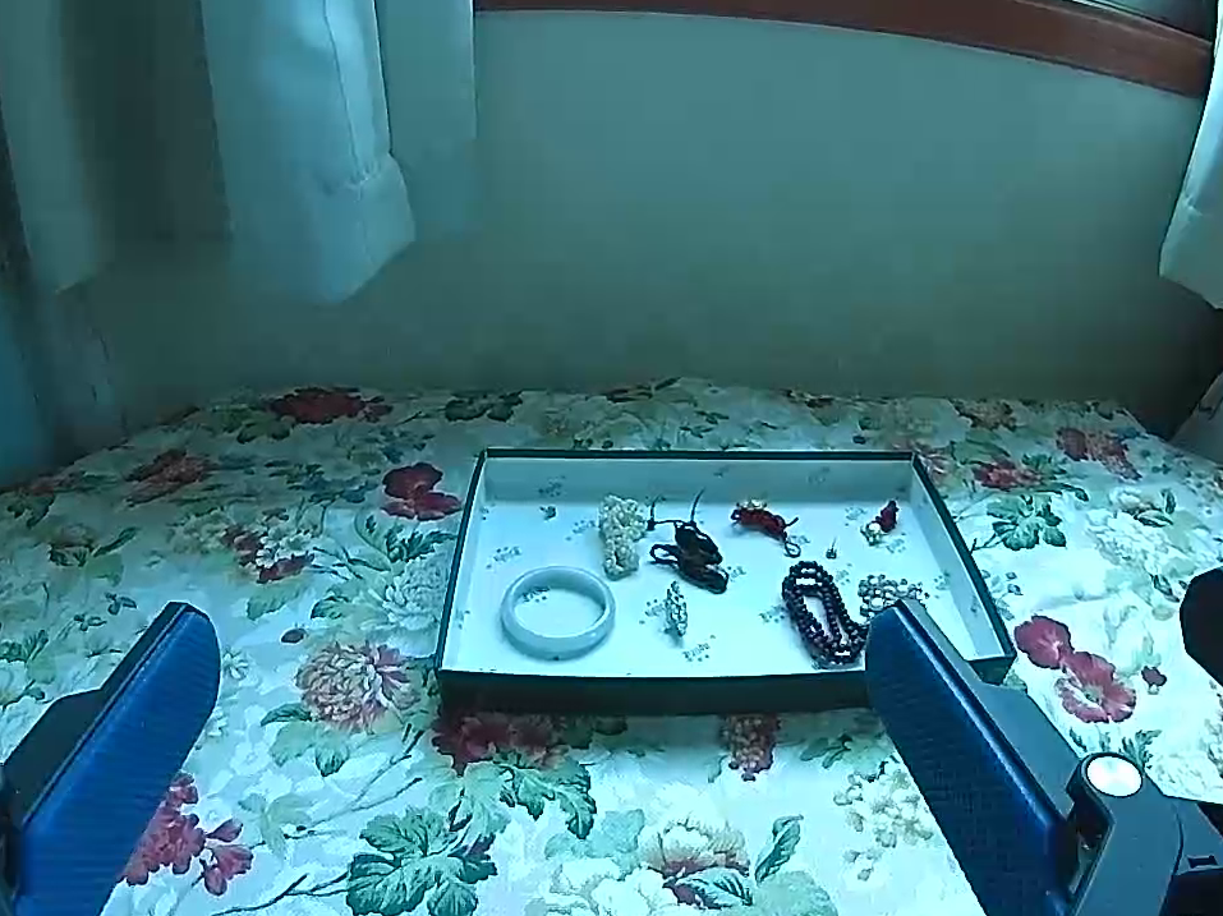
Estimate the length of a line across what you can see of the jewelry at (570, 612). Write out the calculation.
Actual span ≈ 7.0 cm
Opposite edges: (500, 612), (615, 612)
Span in the image = 615 − 500 = 115 px
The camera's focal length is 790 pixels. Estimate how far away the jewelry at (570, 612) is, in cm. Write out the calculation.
Depth = focal length × actual span / span in the image = 790 × 7.0 / 115 = 48.1 cm
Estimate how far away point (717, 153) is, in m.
0.69
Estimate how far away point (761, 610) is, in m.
0.47
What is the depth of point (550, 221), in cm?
73.0
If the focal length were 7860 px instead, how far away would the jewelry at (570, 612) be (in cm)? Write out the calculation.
Depth = focal length × actual span / span in the image = 7860 × 7.0 / 115 = 478.4 cm
